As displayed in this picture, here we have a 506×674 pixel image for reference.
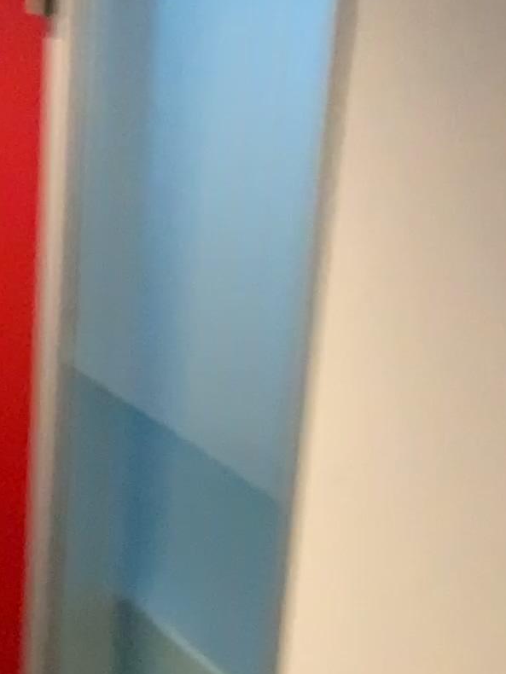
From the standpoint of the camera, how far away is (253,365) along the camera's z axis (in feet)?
4.75

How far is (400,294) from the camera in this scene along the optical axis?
109 centimetres

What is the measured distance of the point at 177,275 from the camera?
1.54 m

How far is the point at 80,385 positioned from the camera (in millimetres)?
1609

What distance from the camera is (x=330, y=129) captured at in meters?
1.09

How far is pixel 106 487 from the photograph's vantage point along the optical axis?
5.37 ft

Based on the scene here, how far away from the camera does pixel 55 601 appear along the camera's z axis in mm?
1685

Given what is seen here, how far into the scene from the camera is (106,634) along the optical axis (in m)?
1.69
